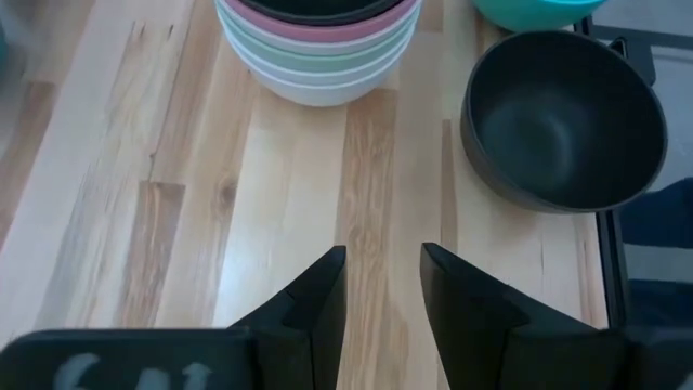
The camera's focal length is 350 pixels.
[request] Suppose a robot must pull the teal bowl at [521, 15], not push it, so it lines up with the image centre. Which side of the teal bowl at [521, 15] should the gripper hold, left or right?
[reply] left
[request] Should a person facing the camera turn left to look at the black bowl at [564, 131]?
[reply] yes
